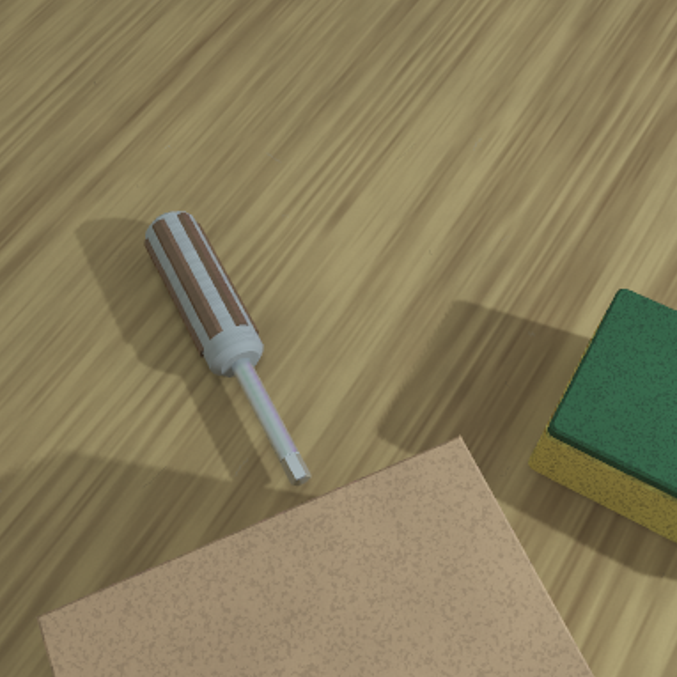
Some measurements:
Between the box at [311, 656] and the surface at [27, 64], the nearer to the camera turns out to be the box at [311, 656].
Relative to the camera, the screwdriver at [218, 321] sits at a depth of 11.9in.
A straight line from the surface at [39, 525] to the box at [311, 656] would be 5.5in long.
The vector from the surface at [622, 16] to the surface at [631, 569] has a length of 10.9in.
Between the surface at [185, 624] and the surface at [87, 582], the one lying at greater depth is the surface at [87, 582].
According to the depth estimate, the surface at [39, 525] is 11.3in from the camera.
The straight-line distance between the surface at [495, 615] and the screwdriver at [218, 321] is 6.1in.
